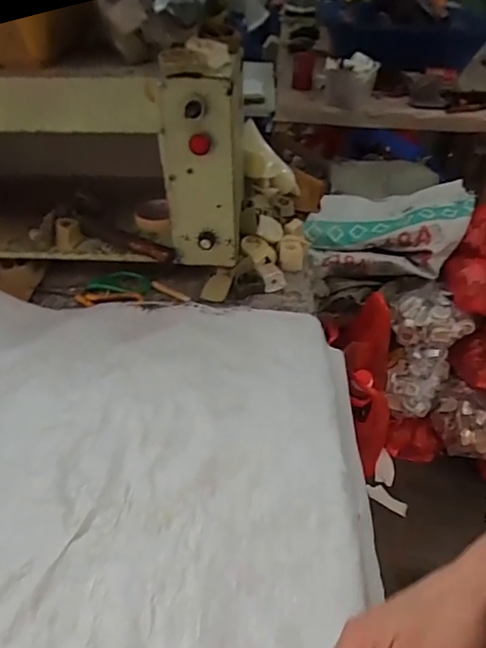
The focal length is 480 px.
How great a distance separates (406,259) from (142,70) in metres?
0.903

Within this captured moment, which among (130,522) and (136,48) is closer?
(130,522)

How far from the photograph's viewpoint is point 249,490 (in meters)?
0.531

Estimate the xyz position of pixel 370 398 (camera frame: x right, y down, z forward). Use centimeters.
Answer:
(30.3, 17.9, 115.4)

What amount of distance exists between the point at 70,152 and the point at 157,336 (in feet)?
1.600

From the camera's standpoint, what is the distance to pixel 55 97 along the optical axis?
0.626m

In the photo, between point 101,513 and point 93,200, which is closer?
point 101,513

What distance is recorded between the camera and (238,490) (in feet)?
1.745

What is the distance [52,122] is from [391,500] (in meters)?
1.165

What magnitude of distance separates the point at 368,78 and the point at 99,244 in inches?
42.44

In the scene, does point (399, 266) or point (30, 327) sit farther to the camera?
point (399, 266)

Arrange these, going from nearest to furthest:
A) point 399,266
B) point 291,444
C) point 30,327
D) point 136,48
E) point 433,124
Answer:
1. point 291,444
2. point 136,48
3. point 30,327
4. point 399,266
5. point 433,124

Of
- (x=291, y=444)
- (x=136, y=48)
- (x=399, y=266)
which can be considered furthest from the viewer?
(x=399, y=266)

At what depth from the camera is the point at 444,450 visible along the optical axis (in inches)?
52.80

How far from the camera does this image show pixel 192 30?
65.0 cm

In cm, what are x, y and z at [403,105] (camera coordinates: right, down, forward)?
(50.3, -68.6, 151.8)

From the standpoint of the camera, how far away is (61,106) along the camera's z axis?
2.074 ft

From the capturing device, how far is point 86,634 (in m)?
0.427

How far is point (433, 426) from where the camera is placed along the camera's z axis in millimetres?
1337

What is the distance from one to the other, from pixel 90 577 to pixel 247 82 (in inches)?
56.30

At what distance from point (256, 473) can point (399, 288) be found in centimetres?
95.0

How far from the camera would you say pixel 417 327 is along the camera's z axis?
128.6cm

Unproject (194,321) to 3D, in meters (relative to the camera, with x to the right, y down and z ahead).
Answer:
(-0.073, -0.004, 0.727)
